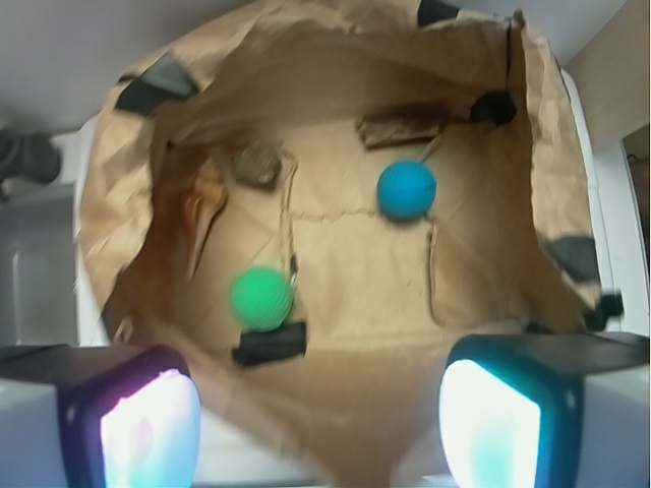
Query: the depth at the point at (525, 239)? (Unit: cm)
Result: 23.4 centimetres from the camera.
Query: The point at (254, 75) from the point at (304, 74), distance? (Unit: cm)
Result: Estimated: 3.5 centimetres.
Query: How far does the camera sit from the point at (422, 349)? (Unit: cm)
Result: Close to 24.1 centimetres.
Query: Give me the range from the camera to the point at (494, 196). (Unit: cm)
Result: 25.0 centimetres, roughly.
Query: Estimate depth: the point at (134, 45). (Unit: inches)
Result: Approximately 8.4 inches.
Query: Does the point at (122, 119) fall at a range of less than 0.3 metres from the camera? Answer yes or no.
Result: yes
